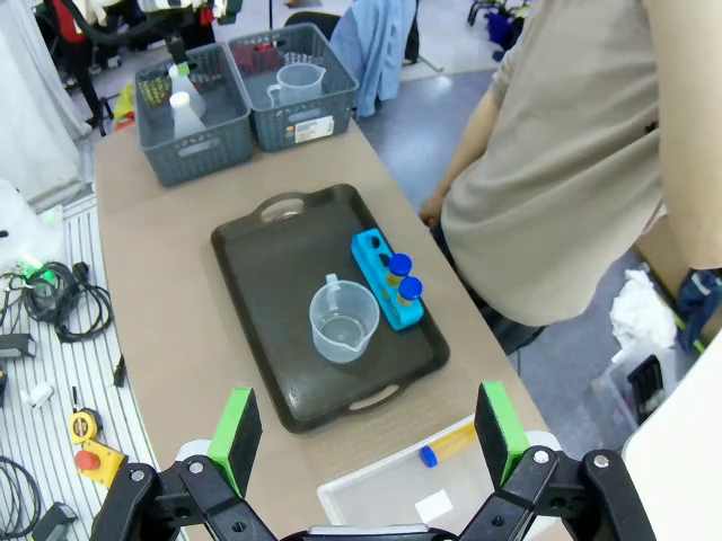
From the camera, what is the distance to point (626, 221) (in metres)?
0.465

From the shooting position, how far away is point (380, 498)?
1.809 feet

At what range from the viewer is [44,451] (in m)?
0.620

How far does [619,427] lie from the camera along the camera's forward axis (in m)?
1.475

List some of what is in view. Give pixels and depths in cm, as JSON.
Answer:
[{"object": "lone tube", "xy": [451, 443], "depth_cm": 57.6}]

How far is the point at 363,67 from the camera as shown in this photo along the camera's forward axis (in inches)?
69.55

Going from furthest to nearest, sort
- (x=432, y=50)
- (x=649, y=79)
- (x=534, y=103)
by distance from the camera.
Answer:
(x=432, y=50) → (x=534, y=103) → (x=649, y=79)

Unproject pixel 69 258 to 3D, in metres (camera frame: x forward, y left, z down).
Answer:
(0.823, 0.713, -0.048)

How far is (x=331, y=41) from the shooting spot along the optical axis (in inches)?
68.09

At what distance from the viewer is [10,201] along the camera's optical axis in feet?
2.098

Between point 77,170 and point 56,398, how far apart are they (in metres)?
1.617

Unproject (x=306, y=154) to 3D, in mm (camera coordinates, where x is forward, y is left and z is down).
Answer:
(833, 116, -259)

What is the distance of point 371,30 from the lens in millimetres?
1606

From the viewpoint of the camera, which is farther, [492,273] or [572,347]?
[572,347]

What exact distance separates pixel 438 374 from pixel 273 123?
1.825 ft

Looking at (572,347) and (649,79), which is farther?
(572,347)

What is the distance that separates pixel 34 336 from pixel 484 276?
99.5 cm

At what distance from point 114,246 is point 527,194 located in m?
0.745
